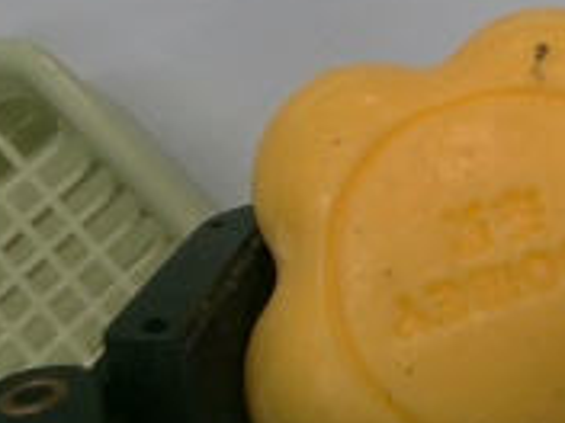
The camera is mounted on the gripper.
- For the log: distance between point (17,296) and the orange flower-shaped soap bar at (518,290)? Reply in plain English.
- The estimated distance from the orange flower-shaped soap bar at (518,290) to point (17,296) is 14.3cm.
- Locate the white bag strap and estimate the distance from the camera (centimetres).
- This image doesn't seem to have a white bag strap in it.
